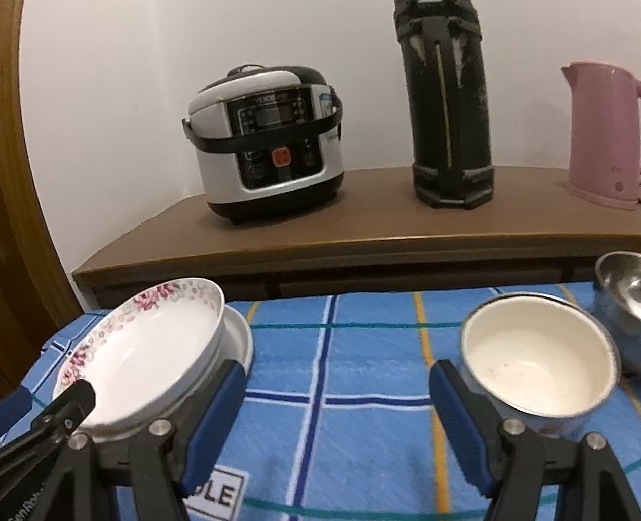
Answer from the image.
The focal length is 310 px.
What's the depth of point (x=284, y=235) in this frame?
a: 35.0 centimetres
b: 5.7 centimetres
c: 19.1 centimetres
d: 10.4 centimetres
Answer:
a
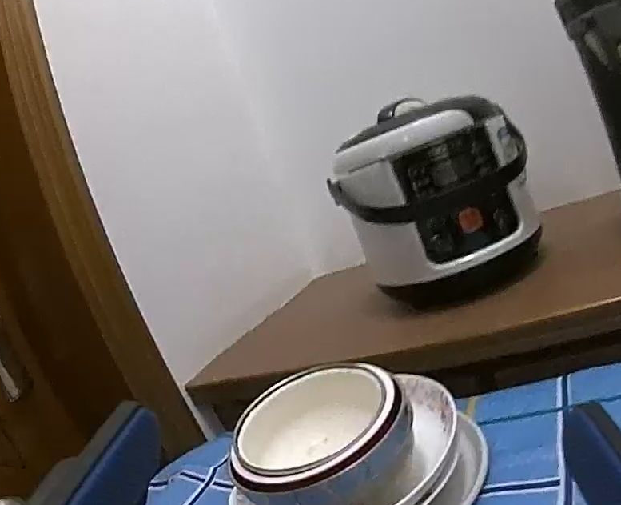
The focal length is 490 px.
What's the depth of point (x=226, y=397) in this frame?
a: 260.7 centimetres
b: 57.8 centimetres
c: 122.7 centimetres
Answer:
b
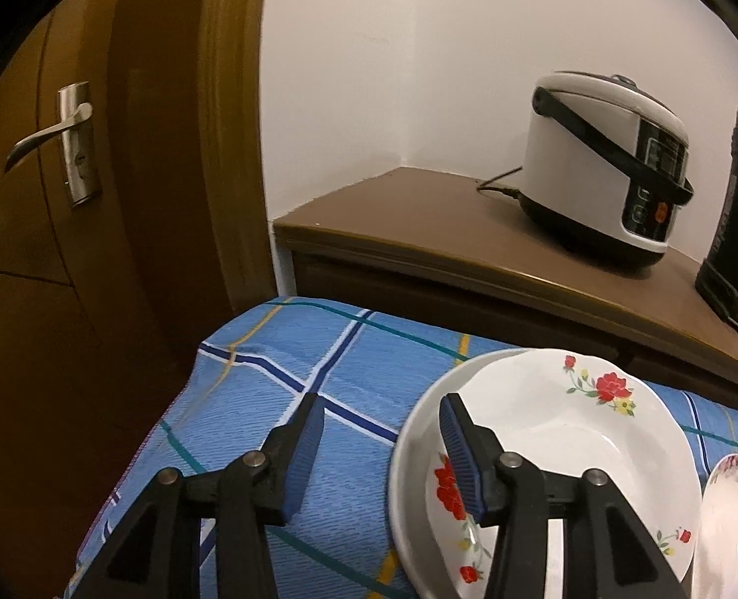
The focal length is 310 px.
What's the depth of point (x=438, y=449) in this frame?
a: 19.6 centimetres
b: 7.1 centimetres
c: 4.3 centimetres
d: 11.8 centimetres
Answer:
d
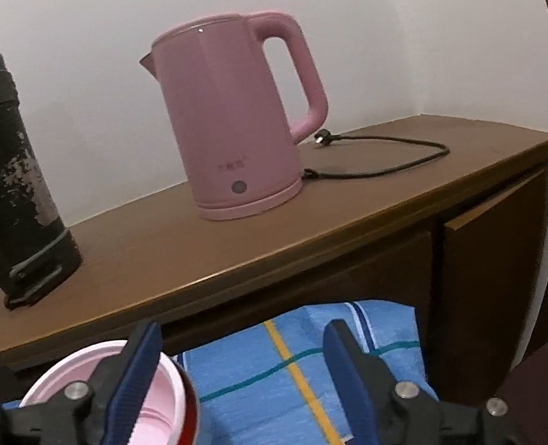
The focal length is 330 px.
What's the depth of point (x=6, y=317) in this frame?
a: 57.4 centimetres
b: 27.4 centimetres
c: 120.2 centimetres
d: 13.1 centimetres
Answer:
b
